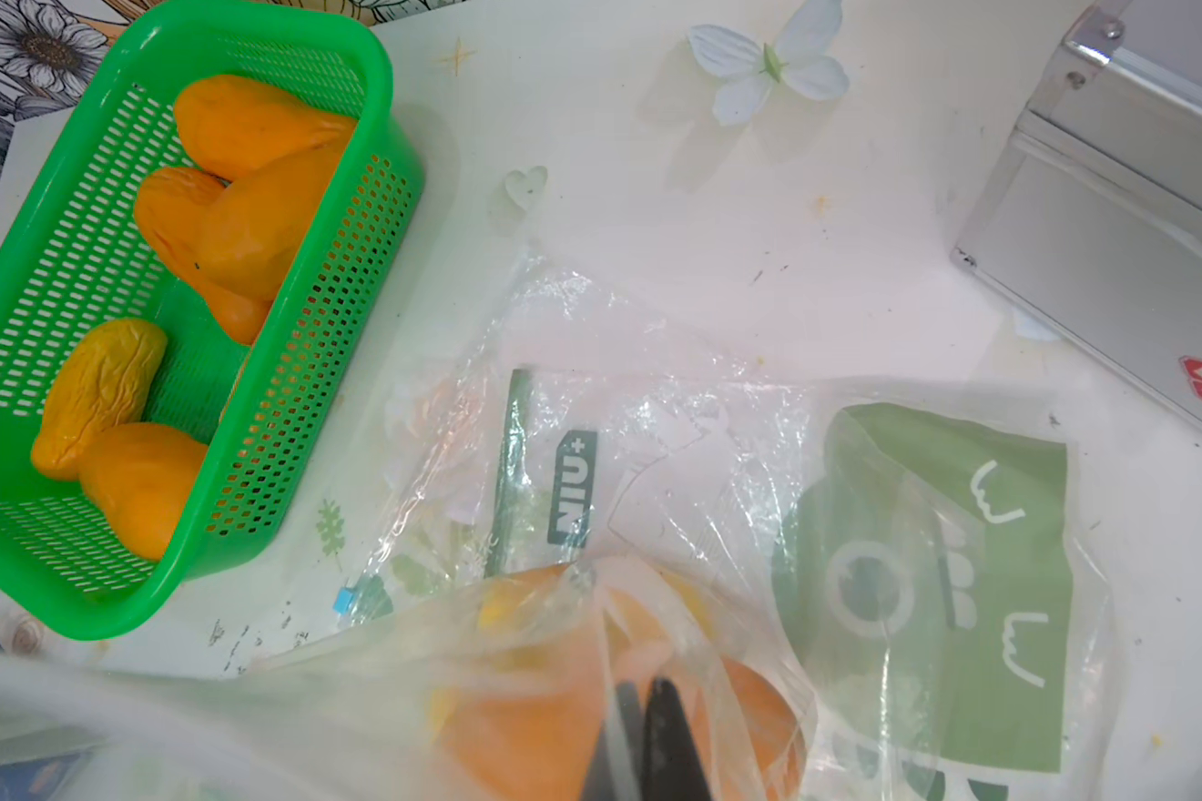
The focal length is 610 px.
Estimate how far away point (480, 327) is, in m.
0.424
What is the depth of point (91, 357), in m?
0.440
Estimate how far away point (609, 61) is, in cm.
45.3
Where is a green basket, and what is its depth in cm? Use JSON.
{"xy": [77, 274], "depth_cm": 45.4}
